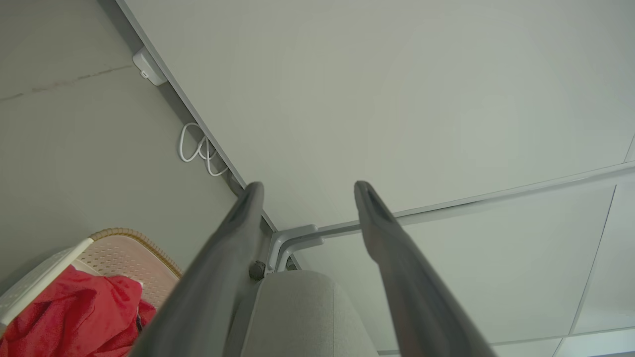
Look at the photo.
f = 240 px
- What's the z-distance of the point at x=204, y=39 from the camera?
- 58.9 cm
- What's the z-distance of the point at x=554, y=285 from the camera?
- 99.7 cm
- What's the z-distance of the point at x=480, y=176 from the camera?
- 75.6 cm
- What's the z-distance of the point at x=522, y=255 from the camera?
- 91.8 cm
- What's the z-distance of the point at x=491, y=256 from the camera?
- 94.2 cm
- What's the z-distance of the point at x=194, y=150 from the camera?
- 76.3 cm
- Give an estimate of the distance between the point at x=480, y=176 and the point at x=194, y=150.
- 91.2 cm
